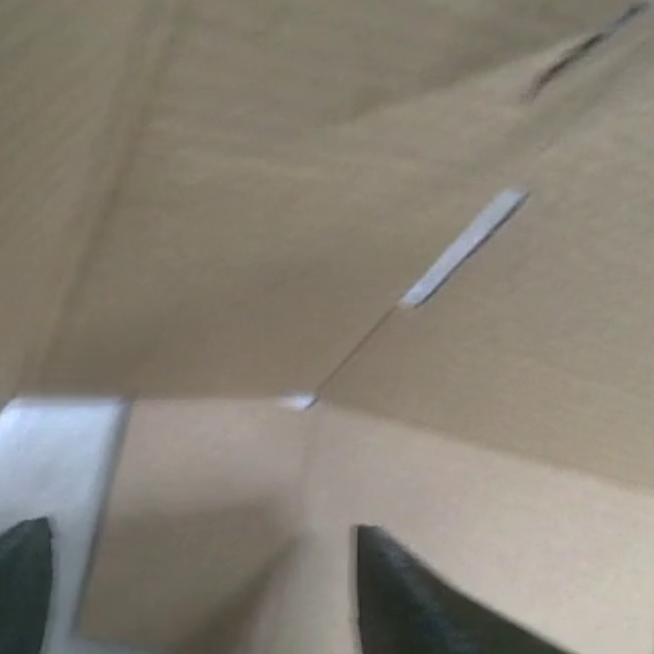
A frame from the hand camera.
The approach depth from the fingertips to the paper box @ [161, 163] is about 16 mm.
